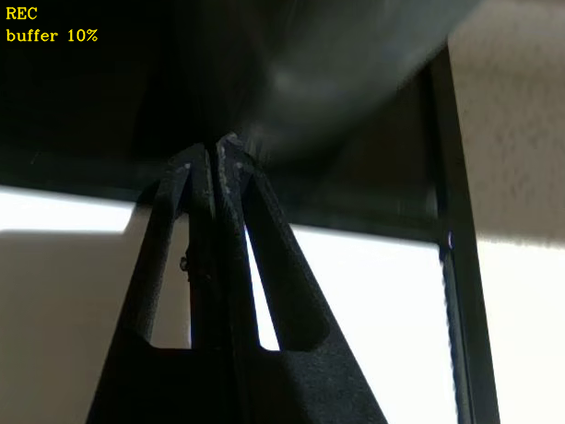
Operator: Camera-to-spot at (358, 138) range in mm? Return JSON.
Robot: {"result_mm": 173}
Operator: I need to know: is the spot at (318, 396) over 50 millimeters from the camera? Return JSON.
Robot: {"result": true}
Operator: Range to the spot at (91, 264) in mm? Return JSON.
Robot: {"result_mm": 135}
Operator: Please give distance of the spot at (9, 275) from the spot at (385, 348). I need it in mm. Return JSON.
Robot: {"result_mm": 89}
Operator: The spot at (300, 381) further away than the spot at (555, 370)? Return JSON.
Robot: {"result": false}
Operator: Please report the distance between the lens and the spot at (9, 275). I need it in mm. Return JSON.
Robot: {"result_mm": 128}
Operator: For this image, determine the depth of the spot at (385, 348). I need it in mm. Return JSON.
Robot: {"result_mm": 148}
